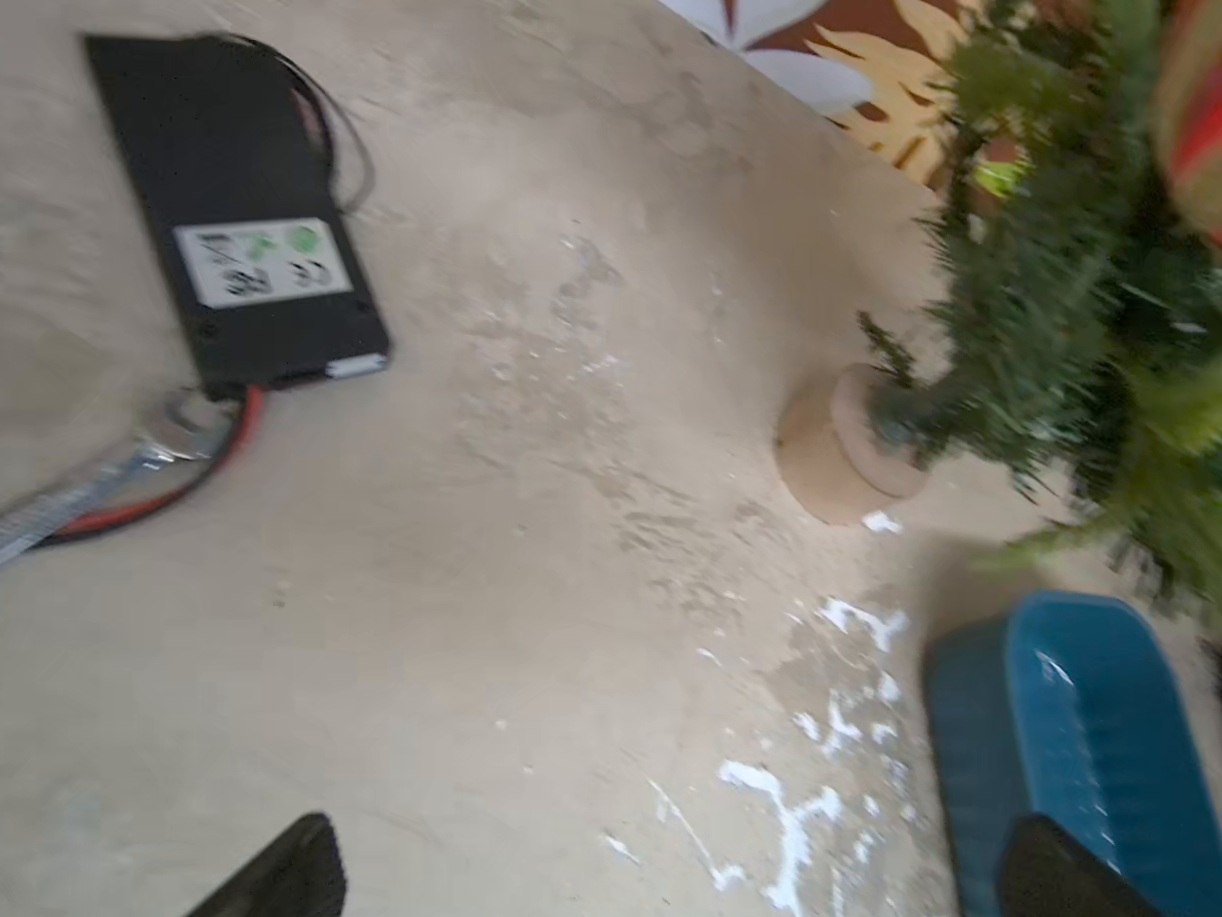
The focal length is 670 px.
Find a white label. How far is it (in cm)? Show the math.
Position in the image: (253, 262)
Endpoints: (258, 222), (269, 301)
Apparent size = sqrt((269 - 258)**2 + (301 - 222)**2) = 80 px
Physical size ~ 3.1 cm
Depth = focal length * physical size / apparent size = 670 * 3.1 / 80 = 26.0 cm
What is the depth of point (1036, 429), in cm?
21.9
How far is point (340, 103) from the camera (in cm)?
32.7
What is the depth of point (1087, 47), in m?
0.203
